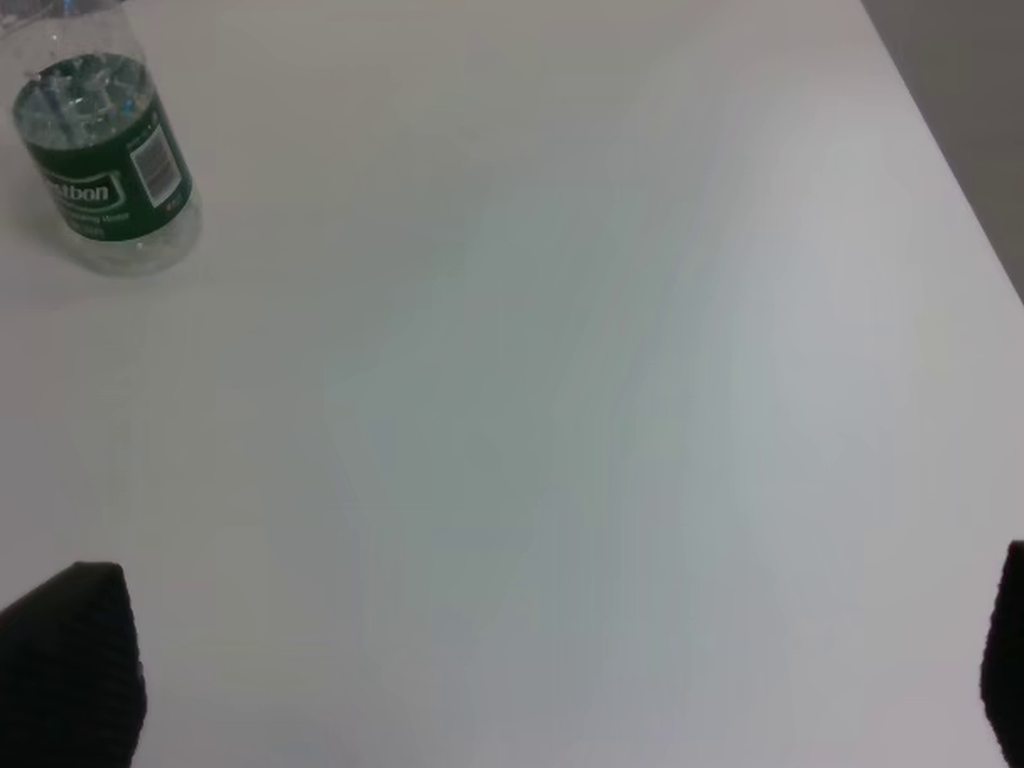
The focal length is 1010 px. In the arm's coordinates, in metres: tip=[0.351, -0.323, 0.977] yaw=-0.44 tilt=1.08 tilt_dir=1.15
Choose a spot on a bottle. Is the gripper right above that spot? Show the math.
Bottle: at (102, 174)
Going straight down, the gripper lands: below the image
Error right in the image ≈ -0.182 m
Error up in the image ≈ 0.281 m
Image right, in the arm's axes = (cos(yaw), sin(yaw)) = (cos(-0.44), sin(-0.44)) = (0.905, -0.426)
Image up, in the arm's axes = (-sin(yaw), cos(yaw)) = (0.426, 0.905)
Move = error right × image right + error up × image up = -0.182 × (0.905, -0.426) + 0.281 × (0.426, 0.905) = (-0.045, 0.332) m
New position = tip + move = (0.351, -0.323) + (-0.045, 0.332) = (0.306, 0.009) m
Length of the move = √((-0.045)² + 0.332²) = 0.335 m
Lined up (within 0.02 m)? 0.335 ≥ 0.02, so no
